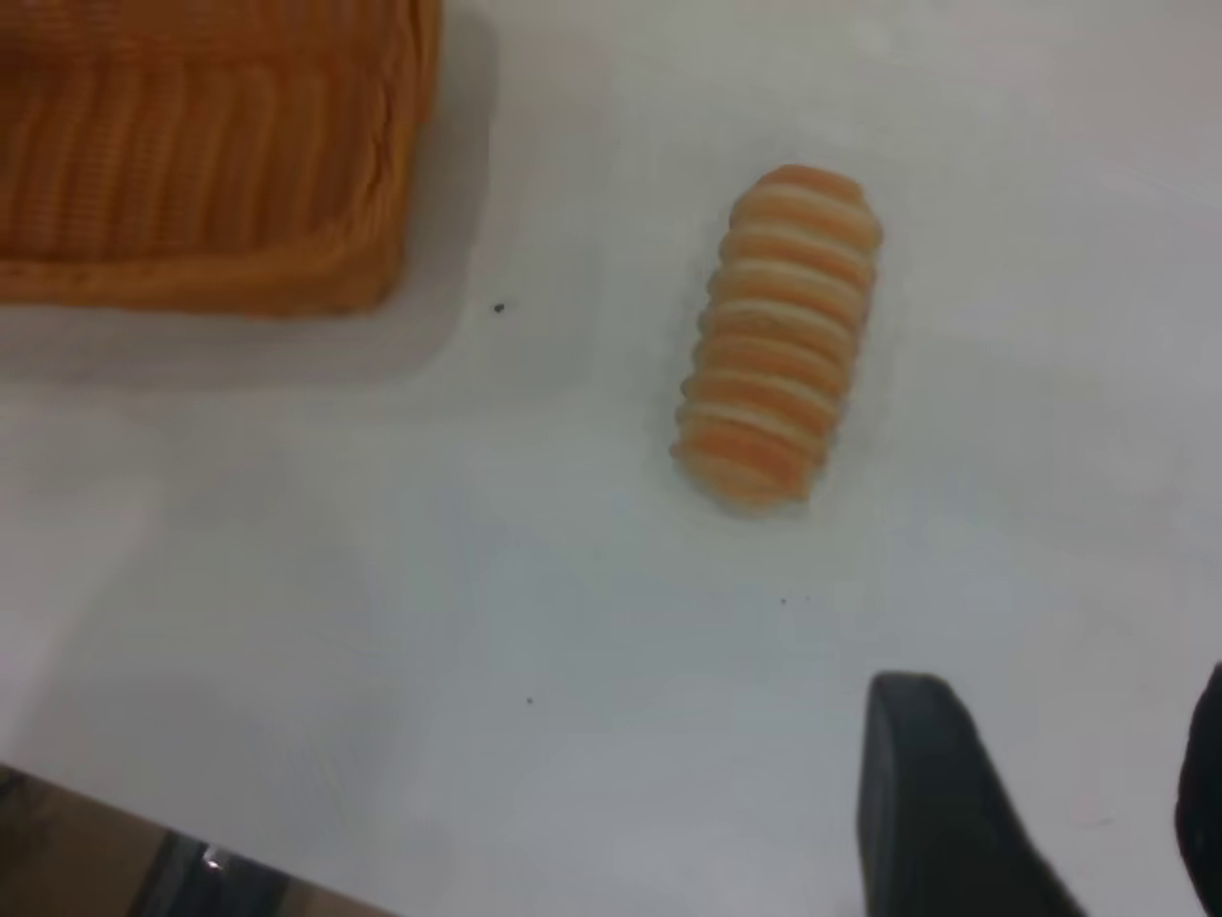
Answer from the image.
Determine the length of the bread. (in cm) 14.5
Which object has the greater depth, the basket or the bread? basket
Set the gripper width for the bread: how wide is it (cm)? 6.2
